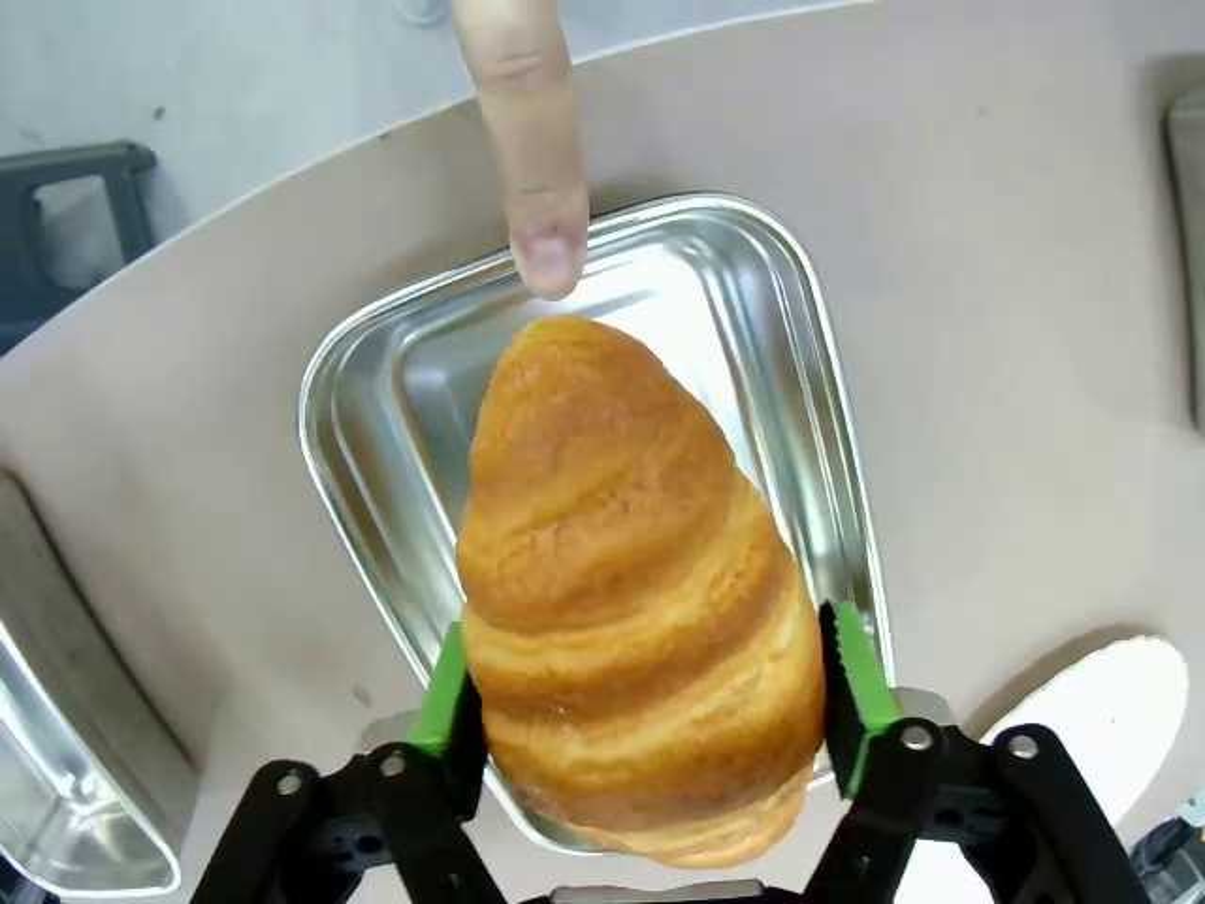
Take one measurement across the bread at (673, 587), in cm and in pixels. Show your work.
Physical size ≈ 5.9 cm
Edges: (463, 608), (801, 575)
Size in the image = √((801 - 463)² + (608 - 575)²) = 340 px
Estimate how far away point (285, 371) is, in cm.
19.9
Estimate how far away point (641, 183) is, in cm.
19.3
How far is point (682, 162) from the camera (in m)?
0.192
